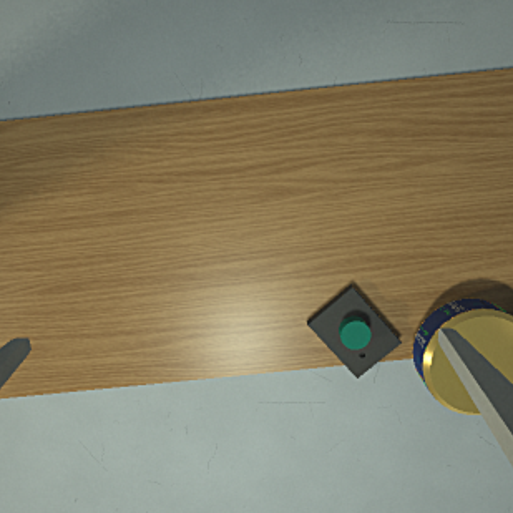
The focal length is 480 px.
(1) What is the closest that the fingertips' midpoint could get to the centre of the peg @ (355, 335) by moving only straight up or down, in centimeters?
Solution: ~11.7 centimeters.
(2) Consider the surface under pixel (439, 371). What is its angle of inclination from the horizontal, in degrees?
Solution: ~1°.
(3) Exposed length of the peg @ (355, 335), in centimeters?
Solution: ~1.1 centimeters.
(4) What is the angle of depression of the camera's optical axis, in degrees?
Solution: ~78°.
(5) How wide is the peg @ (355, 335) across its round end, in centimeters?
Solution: ~2.3 centimeters.
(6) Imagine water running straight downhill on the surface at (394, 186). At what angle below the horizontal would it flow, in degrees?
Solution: ~0°.
